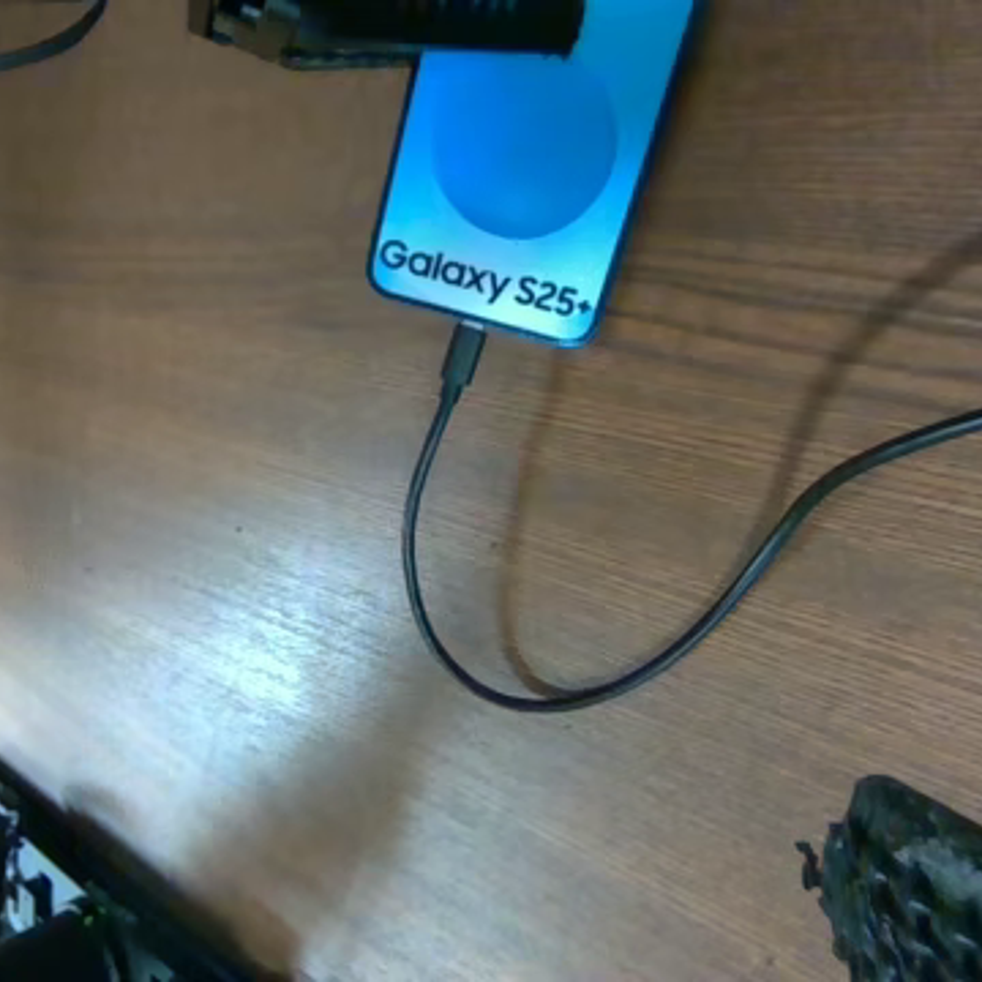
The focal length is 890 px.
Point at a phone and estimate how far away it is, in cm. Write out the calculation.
Position in the image: (530, 126)
Edge pixels: (407, 106), (641, 179)
Span in pixels = √((641 − 407)² + (179 − 106)²) = 245 px
Physical span ≈ 7.8 cm
Distance from the camera = focal length × physical span / span in pixels = 890 × 7.8 / 245 = 28.3 cm
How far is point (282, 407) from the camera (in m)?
0.38
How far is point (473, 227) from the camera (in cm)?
28.2
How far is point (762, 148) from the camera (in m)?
0.25
